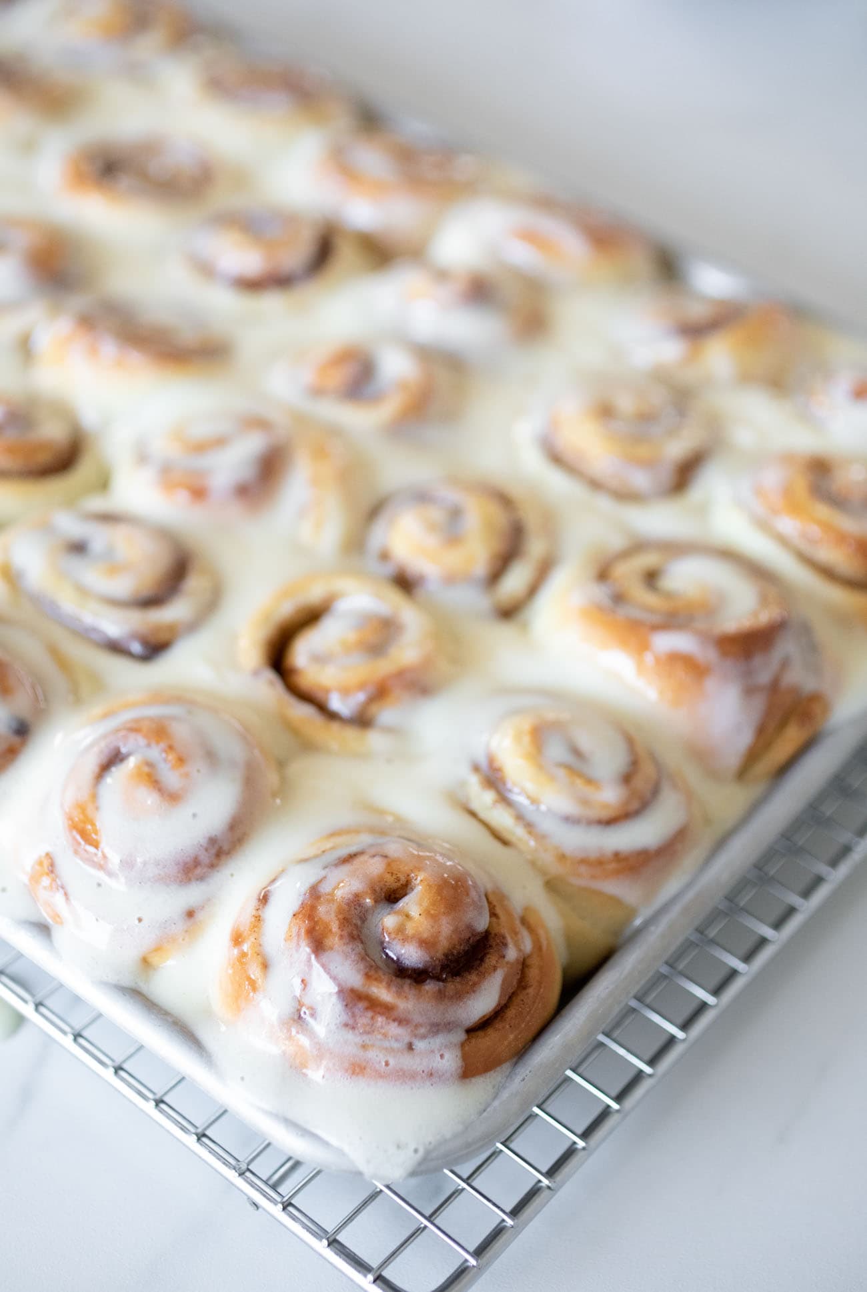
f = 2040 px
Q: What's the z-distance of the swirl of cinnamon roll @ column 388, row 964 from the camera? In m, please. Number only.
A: 0.433
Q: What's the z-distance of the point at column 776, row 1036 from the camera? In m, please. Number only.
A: 0.497
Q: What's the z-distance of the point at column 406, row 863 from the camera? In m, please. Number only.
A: 0.444
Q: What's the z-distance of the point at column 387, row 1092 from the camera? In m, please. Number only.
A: 0.422
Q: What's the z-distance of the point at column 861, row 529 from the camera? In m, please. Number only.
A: 0.560
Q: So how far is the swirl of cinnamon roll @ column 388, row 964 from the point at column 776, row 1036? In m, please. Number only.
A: 0.117
